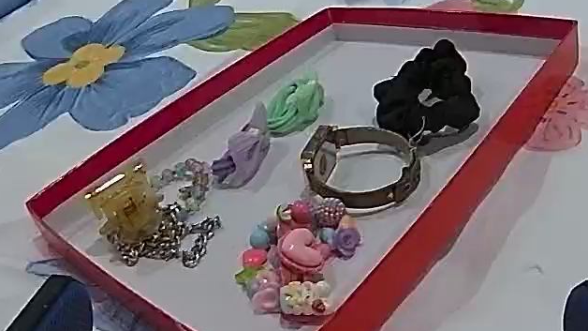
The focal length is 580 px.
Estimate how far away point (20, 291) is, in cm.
22.4
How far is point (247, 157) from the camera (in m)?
0.32
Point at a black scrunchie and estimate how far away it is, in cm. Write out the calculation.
Pixel: (429, 99)
Edge pixels: (376, 107), (469, 80)
Apparent span = sqrt((469 - 376)^2 + (107 - 80)^2) = 97 px
Actual span: about 5.5 cm
Distance from the camera = focal length * actual span / apparent span = 580 * 5.5 / 97 = 32.9 cm
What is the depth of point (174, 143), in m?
0.37
